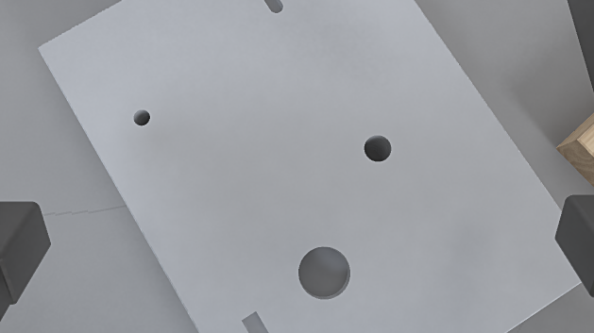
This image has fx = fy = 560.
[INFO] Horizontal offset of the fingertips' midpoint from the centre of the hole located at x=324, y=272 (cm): 1.4 cm
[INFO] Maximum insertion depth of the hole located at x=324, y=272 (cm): 1.0 cm
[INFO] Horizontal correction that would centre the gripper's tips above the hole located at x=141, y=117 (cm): 5.6 cm
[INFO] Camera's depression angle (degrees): 81°
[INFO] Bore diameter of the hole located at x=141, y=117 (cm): 0.5 cm
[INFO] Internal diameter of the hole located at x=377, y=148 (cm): 0.8 cm
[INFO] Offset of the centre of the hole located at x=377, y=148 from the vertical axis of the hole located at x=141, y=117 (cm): 6.8 cm
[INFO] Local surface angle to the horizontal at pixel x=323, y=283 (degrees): 0°
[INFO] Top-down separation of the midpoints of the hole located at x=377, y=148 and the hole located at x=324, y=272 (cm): 3.8 cm
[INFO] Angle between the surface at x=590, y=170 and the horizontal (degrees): 90°
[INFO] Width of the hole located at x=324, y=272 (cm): 1.4 cm
